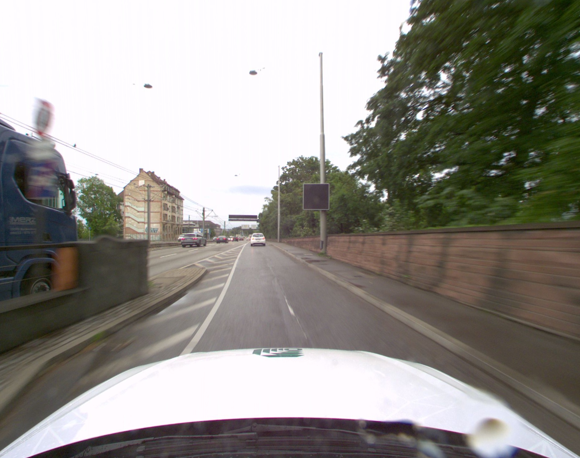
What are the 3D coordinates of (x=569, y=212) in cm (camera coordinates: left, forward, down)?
(-544, 627, -31)

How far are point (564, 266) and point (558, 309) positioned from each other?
568mm

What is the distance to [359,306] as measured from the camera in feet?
20.4

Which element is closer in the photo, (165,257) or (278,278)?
(278,278)

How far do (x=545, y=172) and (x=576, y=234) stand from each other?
2.40 metres

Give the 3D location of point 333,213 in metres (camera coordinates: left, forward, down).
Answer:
(-3.32, 24.26, -1.24)

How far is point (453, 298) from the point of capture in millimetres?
6252

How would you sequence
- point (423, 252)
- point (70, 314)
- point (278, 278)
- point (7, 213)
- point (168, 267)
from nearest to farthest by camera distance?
point (70, 314) < point (7, 213) < point (423, 252) < point (278, 278) < point (168, 267)

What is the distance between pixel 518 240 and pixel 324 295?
12.5 feet

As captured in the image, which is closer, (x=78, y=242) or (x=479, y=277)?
(x=78, y=242)

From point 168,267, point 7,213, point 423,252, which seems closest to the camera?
point 7,213

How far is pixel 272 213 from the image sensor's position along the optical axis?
59.5 metres

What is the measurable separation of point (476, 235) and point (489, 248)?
394 millimetres

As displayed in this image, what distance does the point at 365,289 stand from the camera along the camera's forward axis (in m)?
7.33

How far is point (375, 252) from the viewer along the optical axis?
10380mm

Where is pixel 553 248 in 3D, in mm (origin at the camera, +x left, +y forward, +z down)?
(-3529, 4293, 257)

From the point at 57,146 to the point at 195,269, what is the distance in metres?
7.61

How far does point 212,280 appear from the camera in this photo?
9707mm

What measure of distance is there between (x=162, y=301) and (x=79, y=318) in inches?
72.7

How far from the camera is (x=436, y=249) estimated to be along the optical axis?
22.9 ft

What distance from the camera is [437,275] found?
6.90 m

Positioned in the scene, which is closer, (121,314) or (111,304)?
(121,314)

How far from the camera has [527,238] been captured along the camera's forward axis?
4.73m
